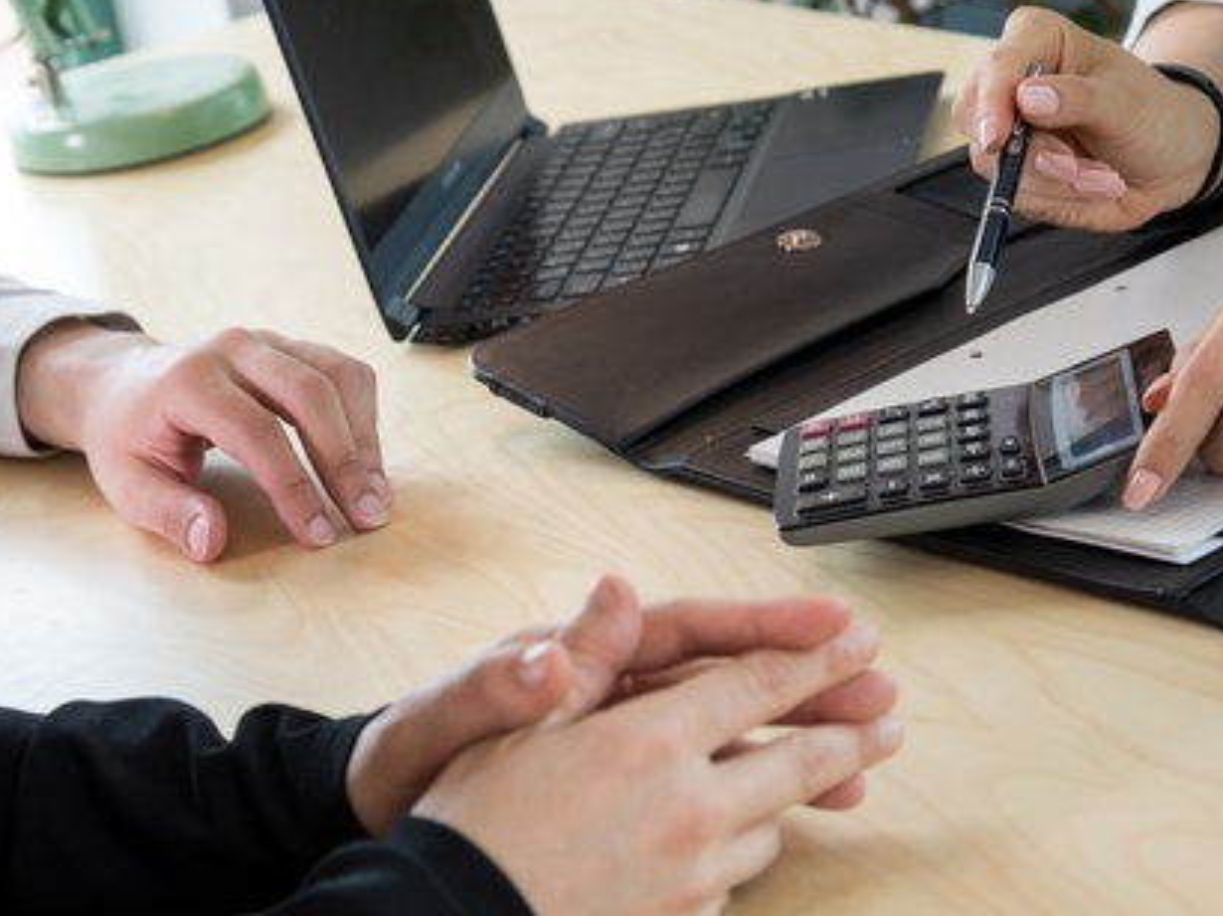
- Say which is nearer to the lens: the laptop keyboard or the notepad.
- The notepad
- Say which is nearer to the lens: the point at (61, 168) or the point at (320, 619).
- The point at (320, 619)
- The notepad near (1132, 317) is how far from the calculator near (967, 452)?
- About 15.1 cm
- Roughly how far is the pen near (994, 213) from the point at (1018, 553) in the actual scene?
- About 19.1 cm
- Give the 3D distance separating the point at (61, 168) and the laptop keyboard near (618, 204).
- About 38.8 cm
